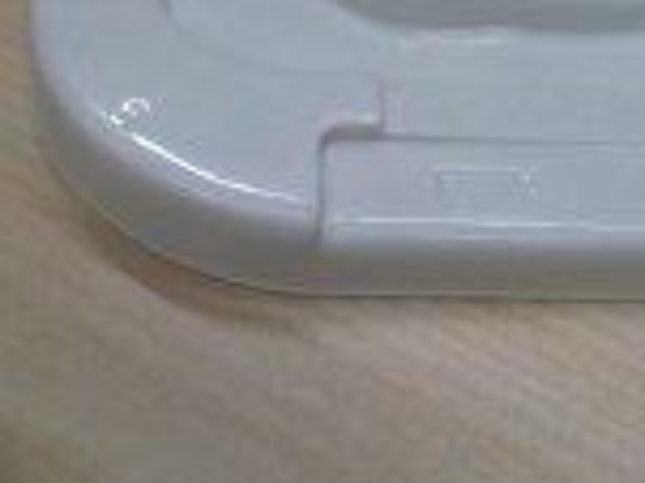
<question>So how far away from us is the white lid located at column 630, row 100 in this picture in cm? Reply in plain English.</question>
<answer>Approximately 12 cm.</answer>
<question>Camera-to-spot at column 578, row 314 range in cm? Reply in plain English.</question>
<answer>That's 11 cm.</answer>
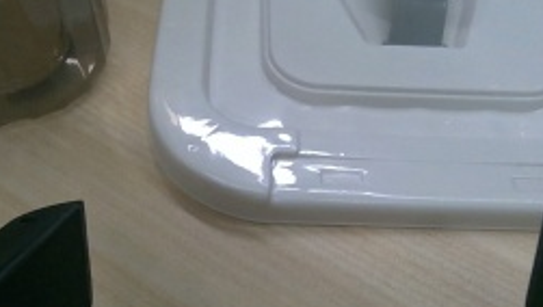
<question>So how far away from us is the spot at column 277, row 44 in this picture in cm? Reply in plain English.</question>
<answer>Approximately 15 cm.</answer>
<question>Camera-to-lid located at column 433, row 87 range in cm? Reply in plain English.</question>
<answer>That's 15 cm.</answer>
